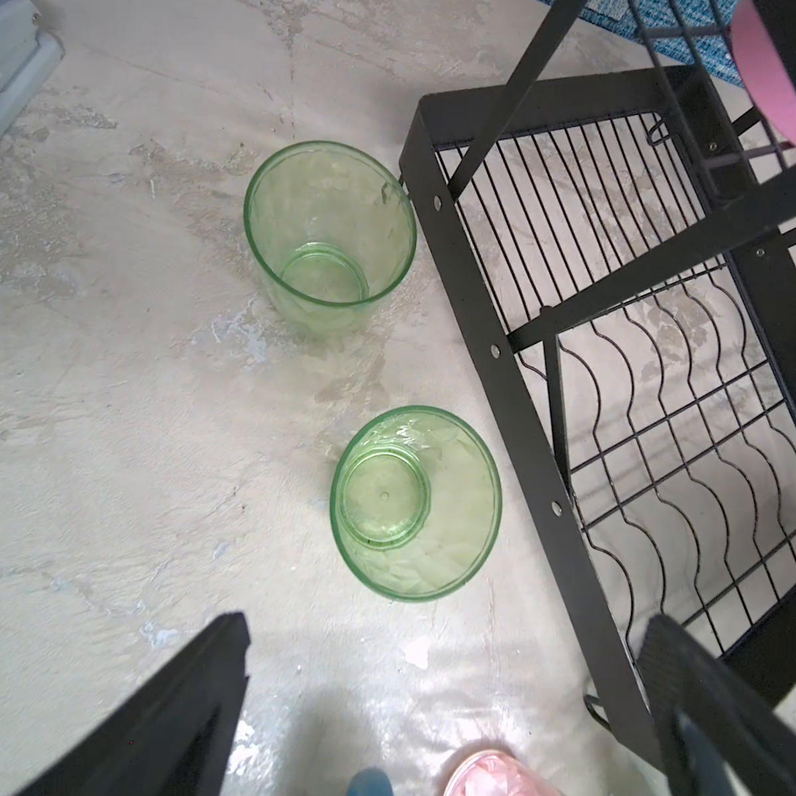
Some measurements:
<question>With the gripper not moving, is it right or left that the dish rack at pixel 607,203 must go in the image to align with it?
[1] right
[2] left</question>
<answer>2</answer>
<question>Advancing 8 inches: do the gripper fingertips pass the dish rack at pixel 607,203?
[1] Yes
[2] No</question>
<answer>2</answer>
